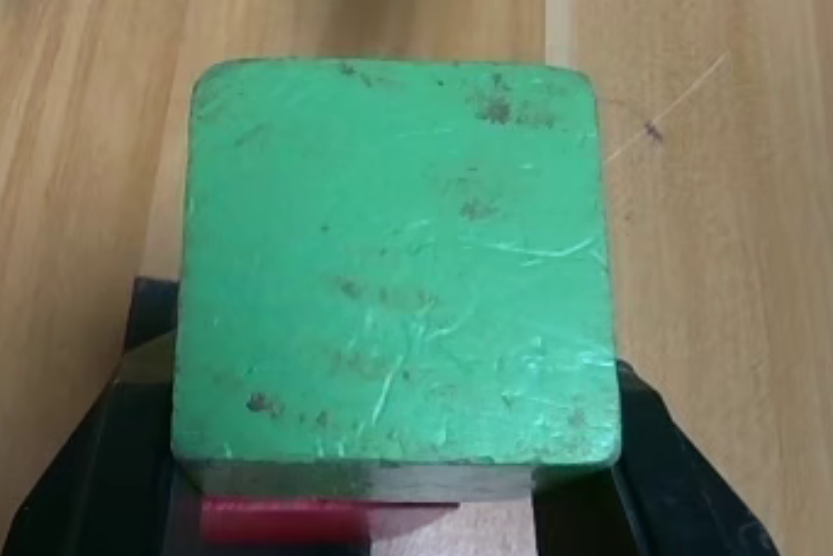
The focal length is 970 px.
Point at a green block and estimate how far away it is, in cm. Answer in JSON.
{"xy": [395, 337], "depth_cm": 8.9}
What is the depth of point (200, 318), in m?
0.09
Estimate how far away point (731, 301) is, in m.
0.20
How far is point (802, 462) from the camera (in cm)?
19.0
